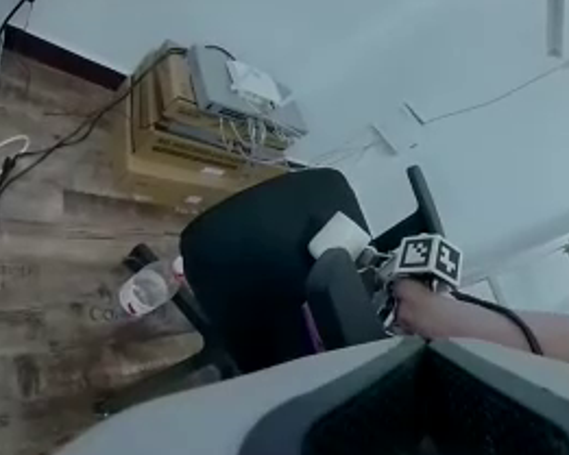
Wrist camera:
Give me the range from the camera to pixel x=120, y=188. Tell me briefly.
Pixel x=120, y=188 appears at a camera distance of 38.3 in.
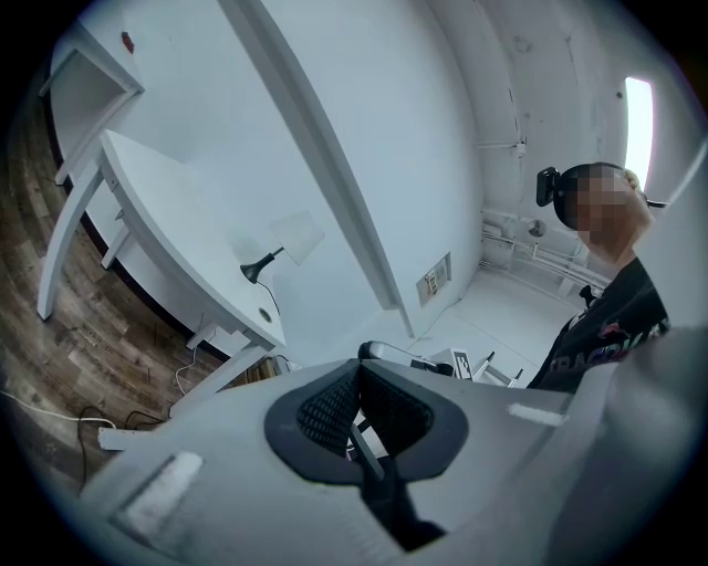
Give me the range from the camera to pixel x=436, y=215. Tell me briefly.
Pixel x=436, y=215 appears at a camera distance of 51.9 in.
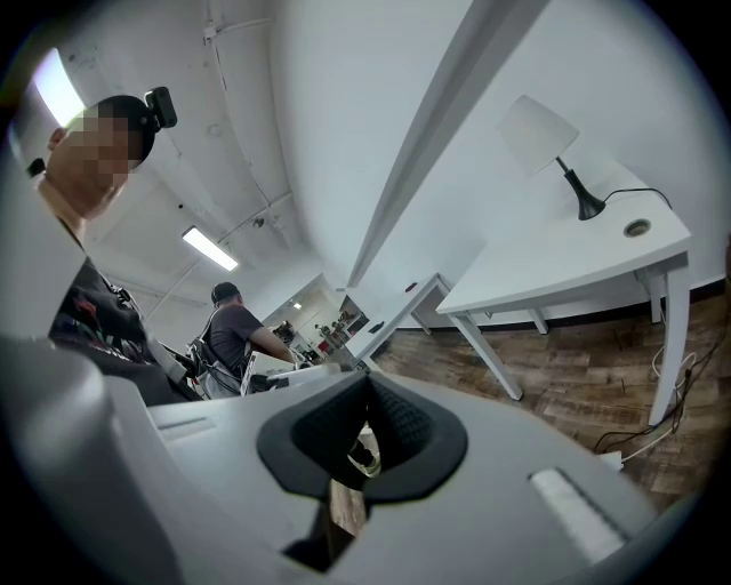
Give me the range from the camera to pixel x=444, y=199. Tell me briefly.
Pixel x=444, y=199 appears at a camera distance of 37.6 in.
